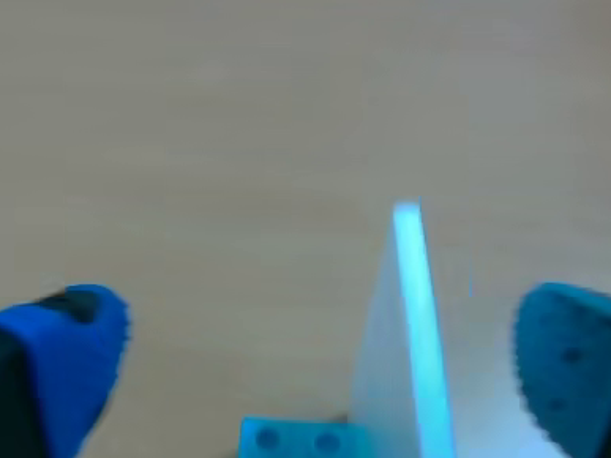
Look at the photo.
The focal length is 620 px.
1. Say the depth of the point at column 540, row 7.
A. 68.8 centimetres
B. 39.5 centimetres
B.
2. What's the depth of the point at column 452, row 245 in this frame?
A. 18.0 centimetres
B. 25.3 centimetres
B.
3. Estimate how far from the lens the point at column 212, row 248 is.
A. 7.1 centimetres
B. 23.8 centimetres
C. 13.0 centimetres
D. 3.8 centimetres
B.
